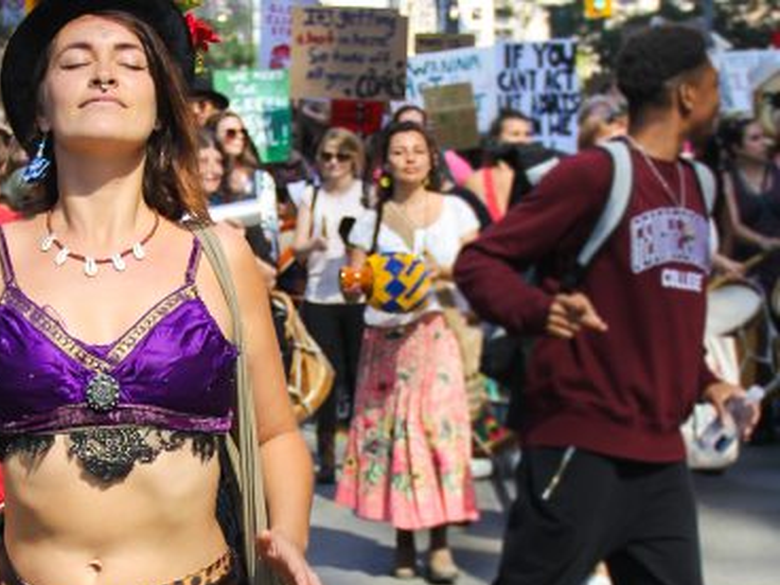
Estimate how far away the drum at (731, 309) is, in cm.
1060.9
